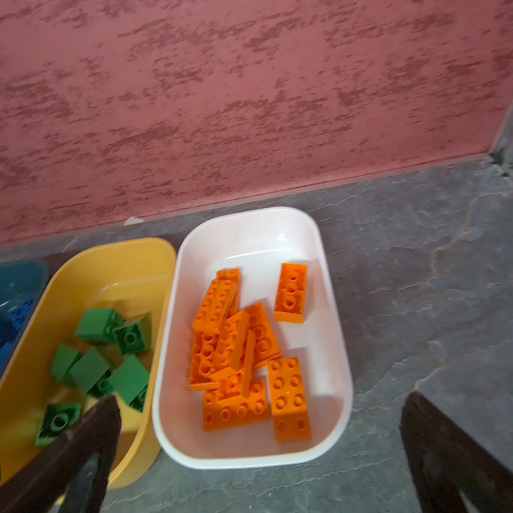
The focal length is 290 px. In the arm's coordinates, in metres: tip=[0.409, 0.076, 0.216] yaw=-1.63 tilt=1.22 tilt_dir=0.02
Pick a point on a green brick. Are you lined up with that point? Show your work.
Green brick: pixel (60, 417)
Going straight down, the gripper lands at: (306, 484)
Error right in the image ≈ -0.243 m
Error up in the image ≈ 0.057 m
Image right, in the arm's axes = (cos(yaw), sin(yaw)) = (cos(-1.63), sin(-1.63)) = (-0.059, -0.998)
Image up, in the arm's axes = (-sin(yaw), cos(yaw)) = (0.998, -0.059)
Move = error right × image right + error up × image up = -0.243 × (-0.059, -0.998) + 0.057 × (0.998, -0.059) = (0.071, 0.239) m
Goal = tip + move = (0.409, 0.076) + (0.071, 0.239) = (0.480, 0.315) m
Length of the move = √(0.071² + 0.239²) = 0.249 m
Lined up (within 0.02 m)? 0.249 ≥ 0.02, so no
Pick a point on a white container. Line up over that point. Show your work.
White container: pixel (251, 241)
Going straight down, the gripper lands at: (306, 484)
Error right in the image ≈ -0.039 m
Error up in the image ≈ 0.239 m
Image right, in the arm's axes = (cos(yaw), sin(yaw)) = (cos(-1.63), sin(-1.63)) = (-0.059, -0.998)
Image up, in the arm's axes = (-sin(yaw), cos(yaw)) = (0.998, -0.059)
Move = error right × image right + error up × image up = -0.039 × (-0.059, -0.998) + 0.239 × (0.998, -0.059) = (0.241, 0.025) m
Goal = tip + move = (0.409, 0.076) + (0.241, 0.025) = (0.650, 0.101) m
Length of the move = √(0.241² + 0.025²) = 0.242 m
Lined up already (within 0.02 m)? 0.242 ≥ 0.02, so no
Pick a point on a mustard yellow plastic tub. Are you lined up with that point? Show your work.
Mustard yellow plastic tub: pixel (120, 275)
Going straight down, the gripper lands at: (306, 484)
Error right in the image ≈ -0.227 m
Error up in the image ≈ 0.222 m
Image right, in the arm's axes = (cos(yaw), sin(yaw)) = (cos(-1.63), sin(-1.63)) = (-0.059, -0.998)
Image up, in the arm's axes = (-sin(yaw), cos(yaw)) = (0.998, -0.059)
Move = error right × image right + error up × image up = -0.227 × (-0.059, -0.998) + 0.222 × (0.998, -0.059) = (0.235, 0.213) m
Goal = tip + move = (0.409, 0.076) + (0.235, 0.213) = (0.644, 0.289) m
Length of the move = √(0.235² + 0.213²) = 0.317 m
Lined up (within 0.02 m)? 0.317 ≥ 0.02, so no
